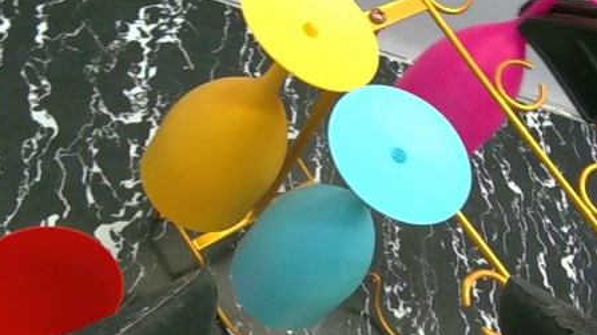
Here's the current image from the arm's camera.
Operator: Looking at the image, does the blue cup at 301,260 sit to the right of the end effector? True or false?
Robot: false
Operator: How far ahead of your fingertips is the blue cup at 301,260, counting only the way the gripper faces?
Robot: 9 cm
